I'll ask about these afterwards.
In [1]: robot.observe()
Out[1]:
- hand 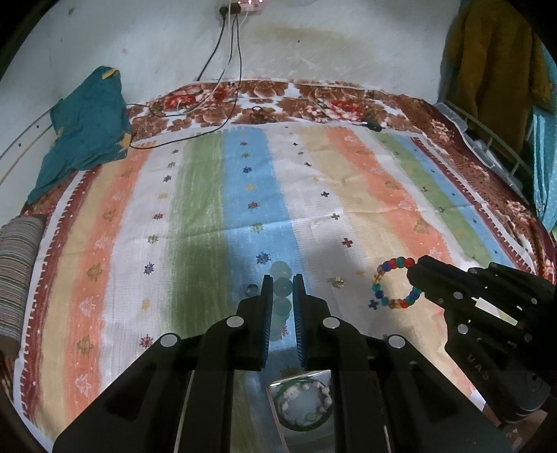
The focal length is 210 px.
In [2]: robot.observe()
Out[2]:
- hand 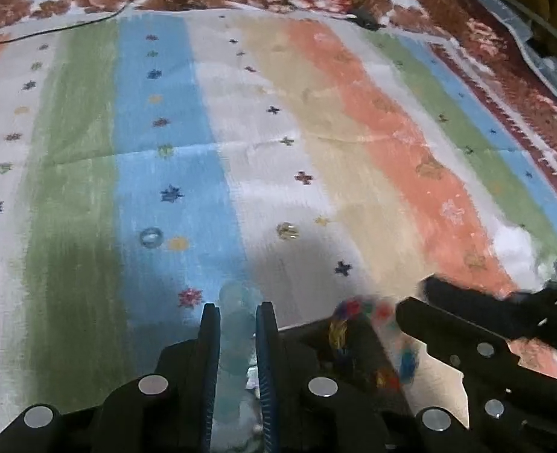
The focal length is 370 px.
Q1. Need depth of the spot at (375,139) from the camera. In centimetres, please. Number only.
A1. 48.5

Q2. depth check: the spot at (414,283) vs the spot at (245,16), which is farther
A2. spot at (245,16)

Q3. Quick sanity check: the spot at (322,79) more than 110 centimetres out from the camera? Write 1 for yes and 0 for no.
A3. 0

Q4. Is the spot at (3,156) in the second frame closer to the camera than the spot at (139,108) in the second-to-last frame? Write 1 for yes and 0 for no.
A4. 1

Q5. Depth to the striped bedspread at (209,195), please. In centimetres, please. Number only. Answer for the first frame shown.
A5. 41.3

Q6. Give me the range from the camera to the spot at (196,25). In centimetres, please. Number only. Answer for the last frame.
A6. 60.5

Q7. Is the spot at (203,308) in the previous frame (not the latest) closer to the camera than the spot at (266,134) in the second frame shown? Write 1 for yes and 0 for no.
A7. 1

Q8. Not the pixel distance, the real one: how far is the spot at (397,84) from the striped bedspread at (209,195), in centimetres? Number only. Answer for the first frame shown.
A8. 112.2

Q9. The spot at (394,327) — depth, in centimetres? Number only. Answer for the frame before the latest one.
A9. 26.1

